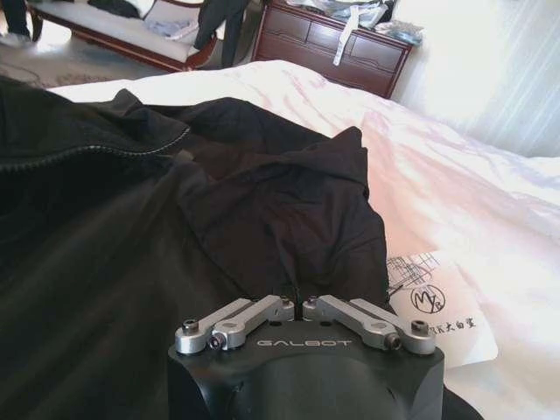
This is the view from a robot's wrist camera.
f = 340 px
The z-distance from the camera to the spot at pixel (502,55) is 2736 mm.
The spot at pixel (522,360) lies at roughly 271 mm from the camera.
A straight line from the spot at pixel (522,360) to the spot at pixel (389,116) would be 924 mm long.
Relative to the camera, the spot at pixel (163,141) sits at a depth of 300 mm.
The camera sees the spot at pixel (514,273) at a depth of 383 mm.
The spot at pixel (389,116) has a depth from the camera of 1078 mm.
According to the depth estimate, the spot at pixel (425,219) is 431 mm from the camera.
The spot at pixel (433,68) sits 2907 mm from the camera.
